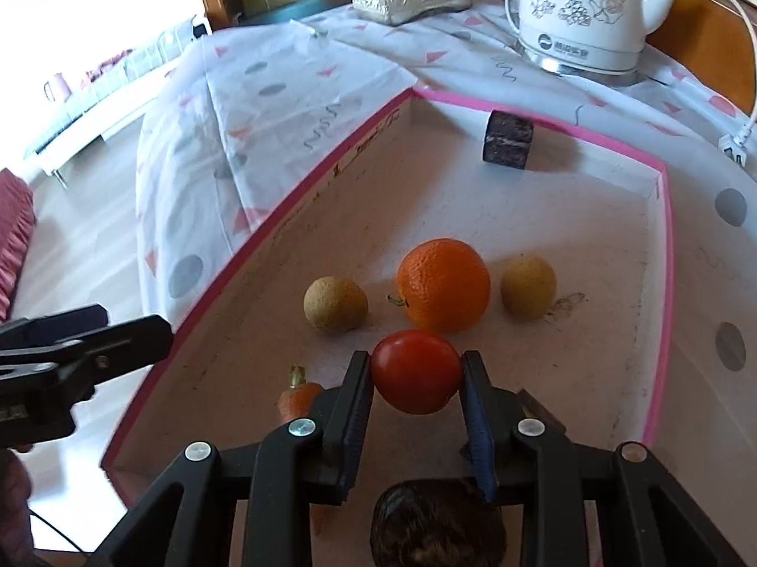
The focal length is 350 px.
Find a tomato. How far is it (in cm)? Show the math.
Position in the image: (415, 364)
Endpoints: (371, 371), (461, 371)
Span in the image = 461 - 371 = 90 px
Actual span ≈ 2.9 cm
Depth = focal length * actual span / span in the image = 350 * 2.9 / 90 = 11.3 cm
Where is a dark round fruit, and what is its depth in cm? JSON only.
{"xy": [437, 539], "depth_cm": 8.3}
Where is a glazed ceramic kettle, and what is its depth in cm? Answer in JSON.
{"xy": [588, 11], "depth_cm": 23.6}
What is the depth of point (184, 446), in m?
0.123
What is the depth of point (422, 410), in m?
0.106
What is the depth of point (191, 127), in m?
0.294
